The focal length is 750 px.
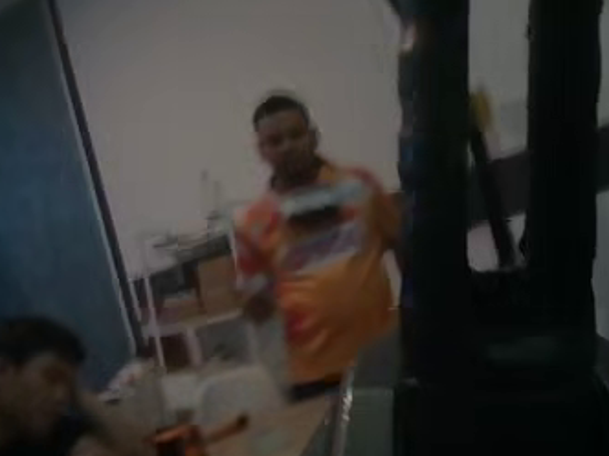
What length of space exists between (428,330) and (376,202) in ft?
5.760

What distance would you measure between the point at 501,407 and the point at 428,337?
11 mm

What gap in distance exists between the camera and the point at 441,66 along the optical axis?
0.233ft

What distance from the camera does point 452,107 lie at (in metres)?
0.072

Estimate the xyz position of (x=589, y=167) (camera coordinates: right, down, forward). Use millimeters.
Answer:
(30, -6, 75)

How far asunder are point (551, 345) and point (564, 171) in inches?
0.74

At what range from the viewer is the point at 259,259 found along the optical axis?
6.082 feet

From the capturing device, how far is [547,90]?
0.073 m

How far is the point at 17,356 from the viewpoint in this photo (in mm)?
1577

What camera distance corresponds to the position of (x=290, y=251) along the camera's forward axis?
179.8 cm

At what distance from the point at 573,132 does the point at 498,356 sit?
2.5 cm

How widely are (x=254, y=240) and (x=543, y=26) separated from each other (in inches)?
70.40

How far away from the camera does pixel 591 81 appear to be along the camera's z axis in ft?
0.237

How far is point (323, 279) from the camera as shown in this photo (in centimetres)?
178.2

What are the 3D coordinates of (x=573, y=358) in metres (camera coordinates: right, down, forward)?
(0.029, 0.014, 0.076)

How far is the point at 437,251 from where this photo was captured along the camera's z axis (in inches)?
2.99

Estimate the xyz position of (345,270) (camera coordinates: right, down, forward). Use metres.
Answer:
(0.101, 0.101, 1.782)
